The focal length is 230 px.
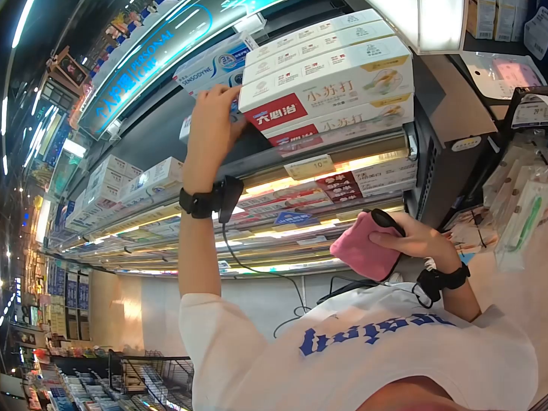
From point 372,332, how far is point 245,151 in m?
0.34

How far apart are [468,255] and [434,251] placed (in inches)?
19.67

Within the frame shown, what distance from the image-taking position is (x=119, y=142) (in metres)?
0.78

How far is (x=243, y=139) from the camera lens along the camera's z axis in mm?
388

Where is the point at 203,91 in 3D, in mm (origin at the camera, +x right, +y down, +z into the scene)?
(-116, -181, 327)

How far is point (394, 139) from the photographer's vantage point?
0.875 feet

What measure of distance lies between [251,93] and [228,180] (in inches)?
5.35

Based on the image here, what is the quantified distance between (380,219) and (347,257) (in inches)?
3.54

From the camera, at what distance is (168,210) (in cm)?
46.4

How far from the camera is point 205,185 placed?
292 mm

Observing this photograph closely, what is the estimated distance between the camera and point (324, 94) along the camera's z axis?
0.21 meters

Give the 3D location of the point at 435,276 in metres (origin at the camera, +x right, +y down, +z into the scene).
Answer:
(0.284, 0.129, 0.324)

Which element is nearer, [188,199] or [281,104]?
[281,104]

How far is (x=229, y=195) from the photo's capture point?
33.5cm

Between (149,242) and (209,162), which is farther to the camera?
(149,242)

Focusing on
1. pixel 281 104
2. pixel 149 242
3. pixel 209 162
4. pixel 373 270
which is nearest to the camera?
pixel 281 104

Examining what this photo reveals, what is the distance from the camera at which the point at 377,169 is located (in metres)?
0.37

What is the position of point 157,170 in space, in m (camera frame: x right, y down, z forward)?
(-0.216, -0.064, 0.387)

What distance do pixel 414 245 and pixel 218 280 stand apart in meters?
0.32

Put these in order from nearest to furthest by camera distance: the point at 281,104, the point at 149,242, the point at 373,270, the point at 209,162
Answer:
the point at 281,104
the point at 209,162
the point at 373,270
the point at 149,242

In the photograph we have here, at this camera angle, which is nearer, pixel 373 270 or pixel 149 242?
pixel 373 270

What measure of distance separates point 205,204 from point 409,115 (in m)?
0.29

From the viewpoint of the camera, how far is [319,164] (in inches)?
12.41
